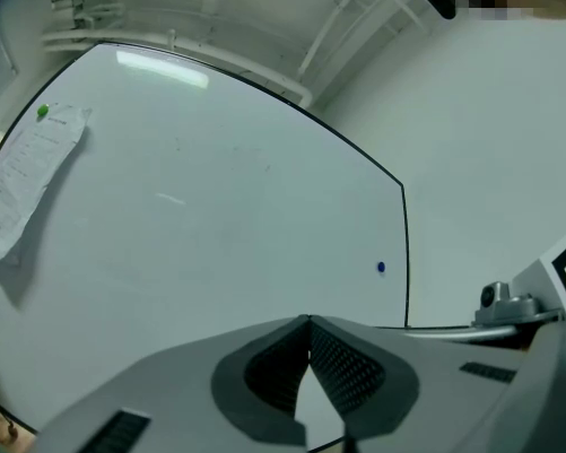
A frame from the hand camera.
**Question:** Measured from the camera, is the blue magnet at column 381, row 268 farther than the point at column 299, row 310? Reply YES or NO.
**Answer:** YES

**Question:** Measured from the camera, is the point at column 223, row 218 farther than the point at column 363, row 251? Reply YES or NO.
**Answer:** NO

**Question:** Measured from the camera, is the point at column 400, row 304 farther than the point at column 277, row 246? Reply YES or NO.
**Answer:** YES

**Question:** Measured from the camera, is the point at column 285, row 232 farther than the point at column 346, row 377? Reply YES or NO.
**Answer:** YES

